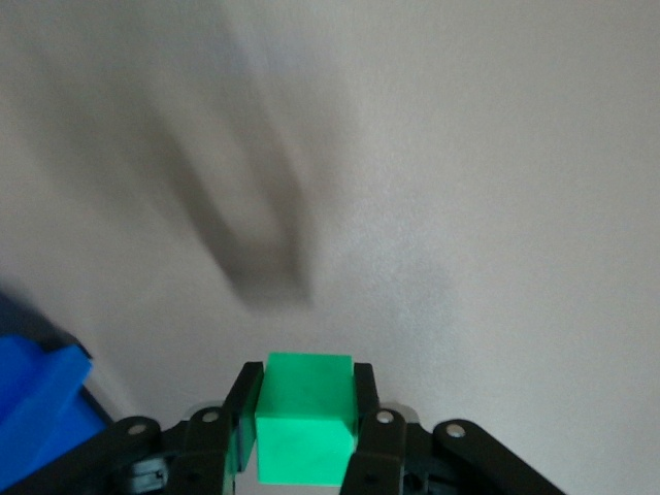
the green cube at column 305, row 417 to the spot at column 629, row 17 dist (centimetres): 20.0
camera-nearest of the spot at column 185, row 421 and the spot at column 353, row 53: spot at column 185, row 421
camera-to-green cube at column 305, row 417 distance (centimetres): 13.2
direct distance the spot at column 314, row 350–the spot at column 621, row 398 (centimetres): 20.7
